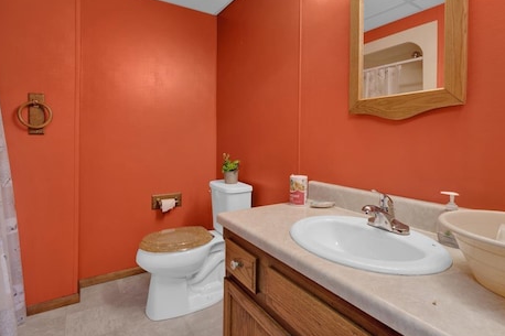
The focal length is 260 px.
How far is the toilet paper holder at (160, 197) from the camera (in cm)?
221.1
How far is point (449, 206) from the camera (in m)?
0.829
